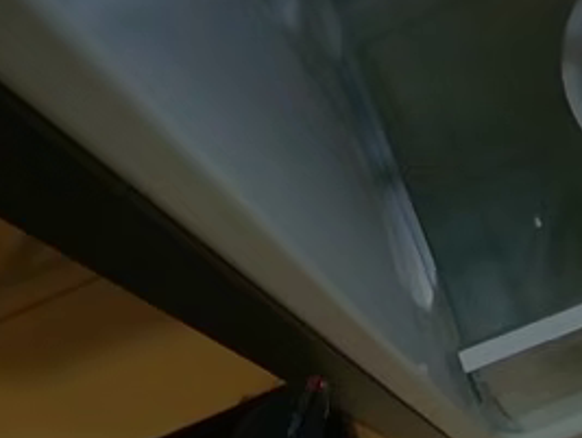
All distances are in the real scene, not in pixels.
The distance from the point at (376,341) to the point at (162,266) is eighty-one millimetres.
The point at (138,110) sits one hundred twenty millimetres from the camera.
The actual distance between the point at (90,160) and the point at (18,203) is close to thirteen millimetres.
Out of the point at (376,341) and the point at (201,227), closest to the camera is the point at (201,227).
Looking through the camera, the point at (90,160) is about one hundred twenty-five millimetres away.
From the viewpoint of this photo, the point at (18,203) is one hundred twenty-nine millimetres away.
Measured in 3D, the distance from the point at (138,110) to the point at (205,147) is nineteen millimetres.
